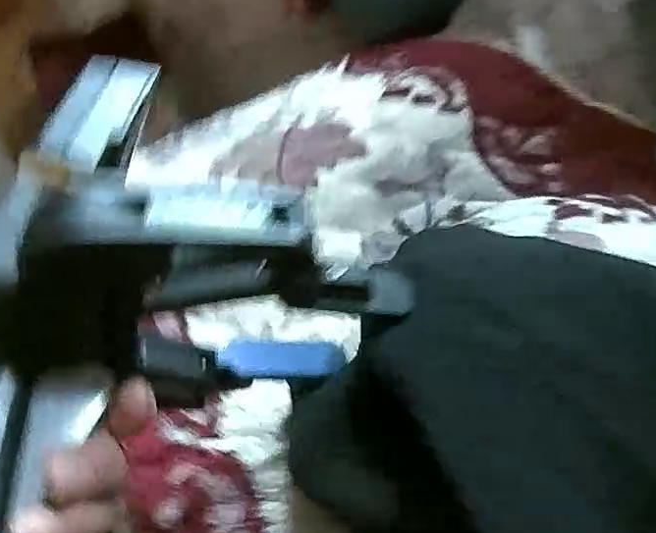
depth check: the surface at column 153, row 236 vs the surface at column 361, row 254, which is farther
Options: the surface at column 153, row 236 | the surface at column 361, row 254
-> the surface at column 361, row 254
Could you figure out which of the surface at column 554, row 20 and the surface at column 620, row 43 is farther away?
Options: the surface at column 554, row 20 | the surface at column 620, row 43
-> the surface at column 554, row 20
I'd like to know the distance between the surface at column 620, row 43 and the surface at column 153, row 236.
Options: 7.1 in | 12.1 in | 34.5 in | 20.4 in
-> 20.4 in
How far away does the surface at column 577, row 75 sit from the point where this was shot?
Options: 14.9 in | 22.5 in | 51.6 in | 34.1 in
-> 22.5 in
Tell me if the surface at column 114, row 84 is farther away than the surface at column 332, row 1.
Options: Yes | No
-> No
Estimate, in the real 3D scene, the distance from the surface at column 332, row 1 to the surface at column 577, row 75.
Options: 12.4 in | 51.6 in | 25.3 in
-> 25.3 in
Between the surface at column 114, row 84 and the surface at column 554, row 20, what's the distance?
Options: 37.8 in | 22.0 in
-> 22.0 in
